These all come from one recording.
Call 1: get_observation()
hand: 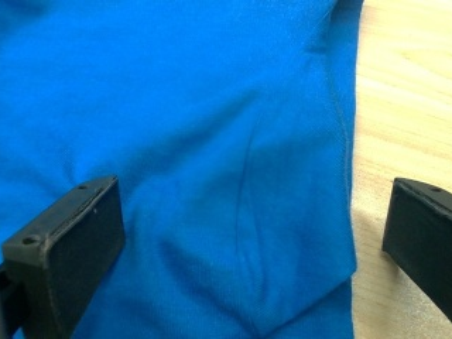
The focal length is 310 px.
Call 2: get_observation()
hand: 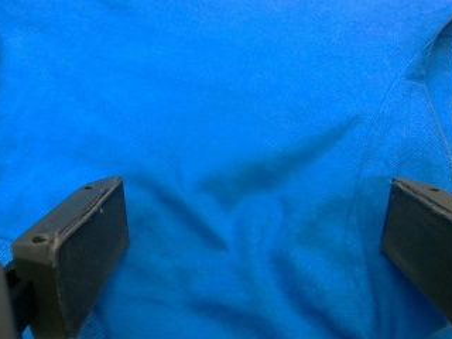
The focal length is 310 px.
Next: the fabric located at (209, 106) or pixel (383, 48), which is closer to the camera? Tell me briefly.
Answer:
the fabric located at (209, 106)
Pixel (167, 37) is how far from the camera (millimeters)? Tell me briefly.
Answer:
Roughly 128 mm from the viewpoint.
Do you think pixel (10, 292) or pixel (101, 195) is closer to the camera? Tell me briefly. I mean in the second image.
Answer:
pixel (10, 292)
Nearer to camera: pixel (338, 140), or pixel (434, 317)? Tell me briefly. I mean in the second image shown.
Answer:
Pixel (434, 317), it seems.
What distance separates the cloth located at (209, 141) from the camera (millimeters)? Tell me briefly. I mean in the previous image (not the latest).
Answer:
100 mm or so.
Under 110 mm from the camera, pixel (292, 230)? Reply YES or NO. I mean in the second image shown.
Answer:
YES
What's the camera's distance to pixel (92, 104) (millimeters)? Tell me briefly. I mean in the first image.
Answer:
Looks like 110 mm.
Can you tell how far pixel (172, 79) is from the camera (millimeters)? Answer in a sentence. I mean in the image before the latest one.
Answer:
I'd estimate 116 mm.
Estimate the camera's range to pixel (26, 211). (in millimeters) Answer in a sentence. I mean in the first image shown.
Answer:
I'd say 90 mm.
